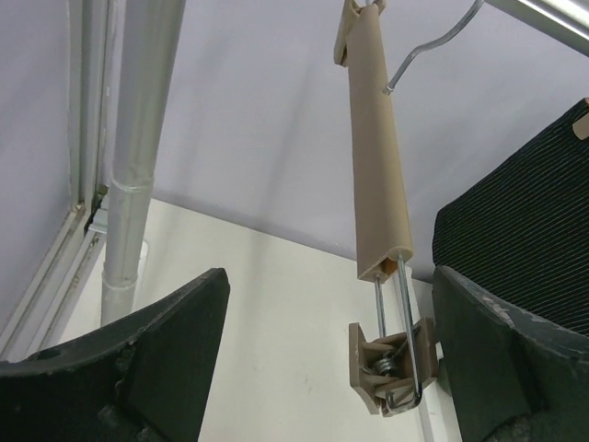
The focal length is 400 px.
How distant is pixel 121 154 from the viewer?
0.678 feet

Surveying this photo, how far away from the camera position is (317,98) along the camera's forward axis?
0.505 m

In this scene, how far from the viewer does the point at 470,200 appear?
532 mm

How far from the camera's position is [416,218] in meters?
0.674

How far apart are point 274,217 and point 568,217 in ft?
1.446

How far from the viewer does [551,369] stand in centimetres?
6.3

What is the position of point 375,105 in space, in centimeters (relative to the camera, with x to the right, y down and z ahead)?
(4.1, -5.8, 19.6)

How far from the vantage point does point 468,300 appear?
0.103 metres

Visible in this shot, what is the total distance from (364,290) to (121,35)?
538 mm

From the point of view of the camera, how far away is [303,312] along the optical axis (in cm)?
65.3

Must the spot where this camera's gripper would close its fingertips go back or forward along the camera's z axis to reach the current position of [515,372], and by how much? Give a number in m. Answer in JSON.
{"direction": "back", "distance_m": 0.073}

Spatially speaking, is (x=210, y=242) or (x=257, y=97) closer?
(x=257, y=97)

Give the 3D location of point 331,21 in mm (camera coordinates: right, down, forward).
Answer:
(41, -216, 428)

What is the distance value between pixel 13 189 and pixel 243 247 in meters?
0.330

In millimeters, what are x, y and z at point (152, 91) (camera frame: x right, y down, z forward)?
(-61, -56, 178)

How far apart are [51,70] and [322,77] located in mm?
283

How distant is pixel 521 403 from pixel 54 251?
654mm

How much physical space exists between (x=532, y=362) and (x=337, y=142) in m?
0.505

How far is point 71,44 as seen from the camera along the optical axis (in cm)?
43.0

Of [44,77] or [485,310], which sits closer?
[485,310]

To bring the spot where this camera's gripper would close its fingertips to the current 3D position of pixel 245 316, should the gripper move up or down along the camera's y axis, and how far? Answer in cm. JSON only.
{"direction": "down", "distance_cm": 12.5}

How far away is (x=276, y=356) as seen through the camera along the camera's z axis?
0.594m

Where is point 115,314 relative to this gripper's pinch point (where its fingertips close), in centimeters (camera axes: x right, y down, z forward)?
(-15.9, 5.7, 19.1)

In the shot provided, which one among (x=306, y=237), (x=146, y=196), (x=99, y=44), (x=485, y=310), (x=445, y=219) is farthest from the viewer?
(x=306, y=237)

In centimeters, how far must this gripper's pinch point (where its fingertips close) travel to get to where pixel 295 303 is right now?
52.3

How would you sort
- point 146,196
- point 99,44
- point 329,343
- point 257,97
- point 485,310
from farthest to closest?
point 329,343 → point 257,97 → point 99,44 → point 146,196 → point 485,310

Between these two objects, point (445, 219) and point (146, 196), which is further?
point (445, 219)
